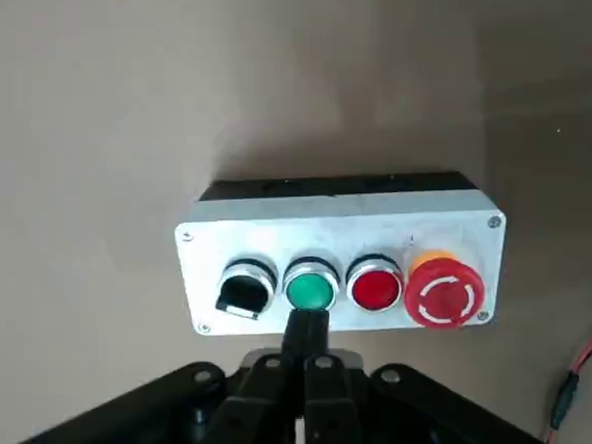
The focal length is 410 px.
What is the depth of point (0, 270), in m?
0.284
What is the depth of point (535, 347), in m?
0.318
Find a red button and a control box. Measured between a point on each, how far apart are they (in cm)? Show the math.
Red button: at (445, 292), depth: about 19.3 cm
Control box: at (387, 252), depth: about 20.8 cm
Offset across the image: about 3.1 cm
Depth offset = 20.8 - 19.3 = 1.5 cm
Distance = sqrt(offset across the image^2 + depth offset^2) = sqrt(3.1^2 + 1.5^2) = 3.4 cm
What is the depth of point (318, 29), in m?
0.231
